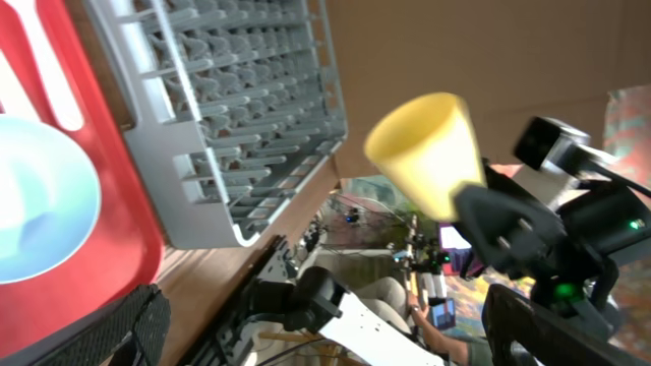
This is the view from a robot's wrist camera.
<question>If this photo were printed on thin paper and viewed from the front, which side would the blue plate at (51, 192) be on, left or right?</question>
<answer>left</answer>
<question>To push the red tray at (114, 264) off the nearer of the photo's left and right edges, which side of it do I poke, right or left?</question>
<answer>right</answer>
